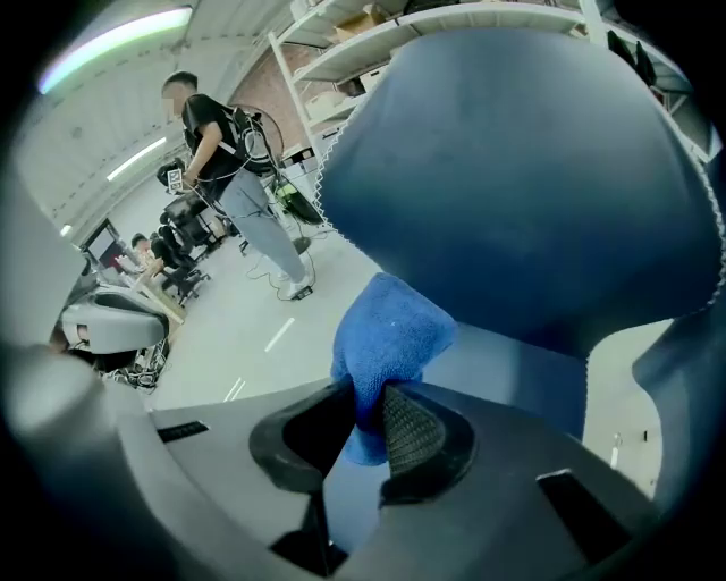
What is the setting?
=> It is an indoor workspace with a pale floor, shelves and ceiling lights.
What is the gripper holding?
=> It is holding a blue, fuzzy cloth.
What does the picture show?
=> A gripper's view of a workshop-like room, with a blue cloth in its jaws, a large dark blue surface up close, and a person standing in the background wearing a backpack-like rig with cables.
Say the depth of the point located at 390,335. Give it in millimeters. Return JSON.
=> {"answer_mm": 107}
